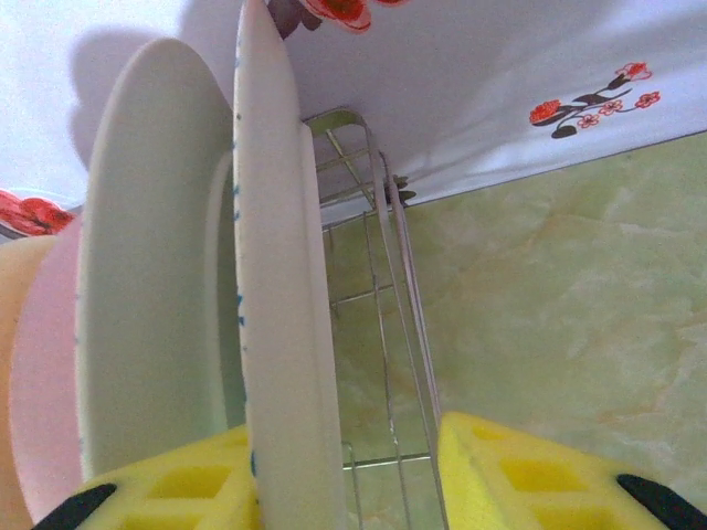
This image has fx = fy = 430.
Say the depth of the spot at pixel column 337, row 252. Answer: Around 352 mm
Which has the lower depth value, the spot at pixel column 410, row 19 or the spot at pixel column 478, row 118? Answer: The spot at pixel column 410, row 19
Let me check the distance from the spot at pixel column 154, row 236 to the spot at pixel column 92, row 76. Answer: Around 182 mm
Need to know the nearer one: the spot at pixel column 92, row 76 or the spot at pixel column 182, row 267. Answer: The spot at pixel column 182, row 267
